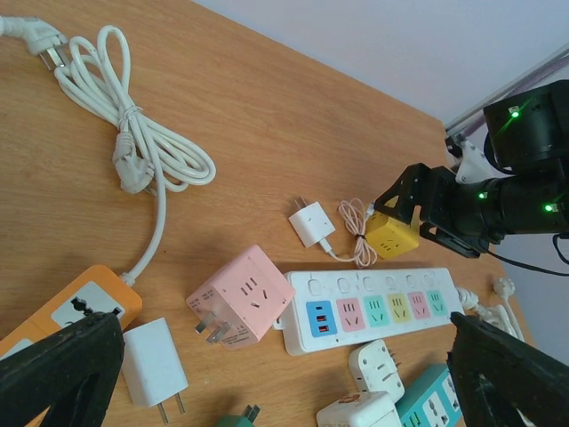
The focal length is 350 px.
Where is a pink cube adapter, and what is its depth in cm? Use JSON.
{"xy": [242, 296], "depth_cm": 27.4}
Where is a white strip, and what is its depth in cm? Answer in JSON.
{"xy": [382, 307], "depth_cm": 40.4}
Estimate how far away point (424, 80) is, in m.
0.723
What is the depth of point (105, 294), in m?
0.246
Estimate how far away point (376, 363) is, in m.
0.380
